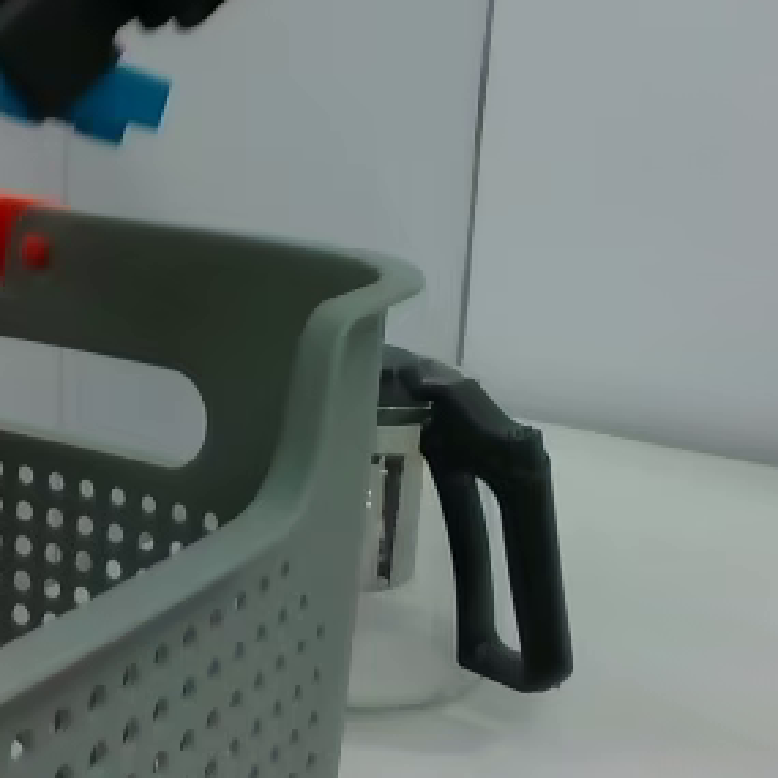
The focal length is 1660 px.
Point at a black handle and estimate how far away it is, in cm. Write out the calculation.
Location: (473, 446)
Edges: (459, 373), (536, 691)
Span in the image = √((536 - 459)² + (691 - 373)²) = 327 px
True span ≈ 11.1 cm
Distance from the camera = focal length · true span / span in the image = 1660 · 11.1 / 327 = 56.3 cm
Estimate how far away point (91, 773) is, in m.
0.272
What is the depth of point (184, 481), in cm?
42.5
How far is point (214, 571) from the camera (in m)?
0.283
